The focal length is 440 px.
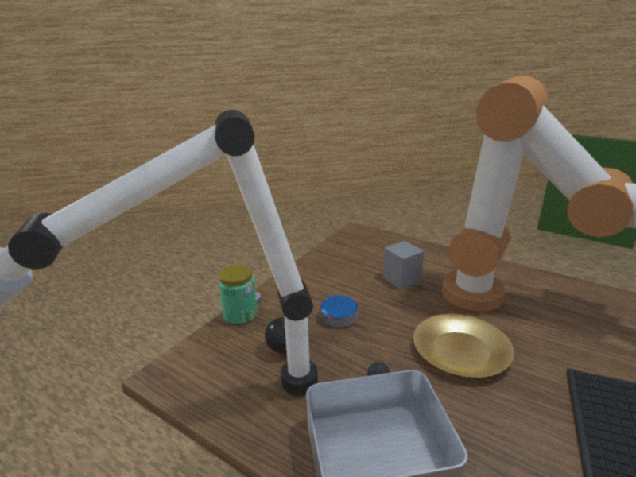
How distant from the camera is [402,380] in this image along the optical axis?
0.764 m

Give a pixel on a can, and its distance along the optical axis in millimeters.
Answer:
(339, 311), 979 millimeters

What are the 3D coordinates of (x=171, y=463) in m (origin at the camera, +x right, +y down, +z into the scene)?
(-0.551, 0.844, 1.659)

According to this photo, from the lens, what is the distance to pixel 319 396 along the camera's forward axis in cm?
74.8

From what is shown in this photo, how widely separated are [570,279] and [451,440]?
0.684m

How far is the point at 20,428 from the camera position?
181.7cm

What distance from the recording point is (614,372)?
0.841 m

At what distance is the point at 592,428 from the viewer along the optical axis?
713mm

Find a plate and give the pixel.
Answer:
(463,345)

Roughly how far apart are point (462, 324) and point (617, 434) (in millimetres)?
331

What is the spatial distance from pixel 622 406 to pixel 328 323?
0.553 m

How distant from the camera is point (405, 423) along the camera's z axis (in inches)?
29.32

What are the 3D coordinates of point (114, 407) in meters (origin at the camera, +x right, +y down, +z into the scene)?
(-0.880, 0.729, 1.906)

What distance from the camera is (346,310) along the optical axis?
0.981 m

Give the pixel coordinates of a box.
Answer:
(403,265)

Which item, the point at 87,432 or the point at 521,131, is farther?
the point at 87,432

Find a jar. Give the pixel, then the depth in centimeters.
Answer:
(238,294), 96.1 centimeters

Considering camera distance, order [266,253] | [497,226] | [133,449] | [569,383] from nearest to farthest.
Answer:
[266,253] → [569,383] → [497,226] → [133,449]

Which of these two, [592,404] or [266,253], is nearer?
[266,253]

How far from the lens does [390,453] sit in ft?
2.277

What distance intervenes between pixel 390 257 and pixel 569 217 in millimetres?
403
